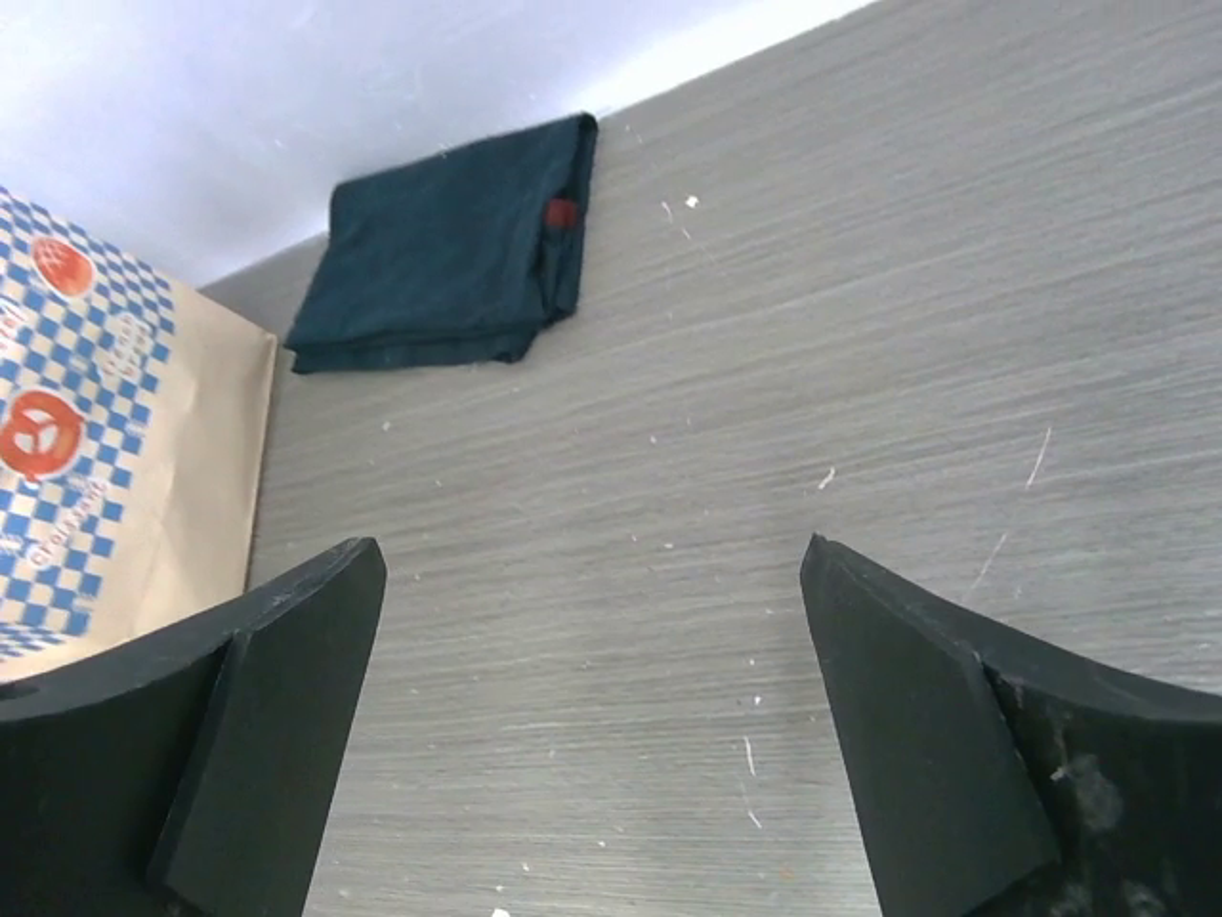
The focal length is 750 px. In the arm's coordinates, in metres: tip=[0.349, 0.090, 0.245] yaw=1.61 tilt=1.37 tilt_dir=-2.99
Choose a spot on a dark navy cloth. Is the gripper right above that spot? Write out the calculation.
Dark navy cloth: at (451, 262)
Where the gripper would land: (842, 712)
Gap right in the picture ≈ -0.216 m
Gap up in the picture ≈ 0.311 m
Picture right, in the arm's axes = (cos(yaw), sin(yaw)) = (cos(1.61), sin(1.61)) = (-0.039, 0.999)
Picture up, in the arm's axes = (-sin(yaw), cos(yaw)) = (-0.999, -0.039)
Move = gap right × picture right + gap up × picture up = -0.216 × (-0.039, 0.999) + 0.311 × (-0.999, -0.039) = (-0.302, -0.228) m
Target = tip + move = (0.349, 0.090) + (-0.302, -0.228) = (0.047, -0.138) m
Distance to move = √((-0.302)² + (-0.228)²) = 0.378 m
Lined up (within 0.02 m)? 0.378 ≥ 0.02, so no
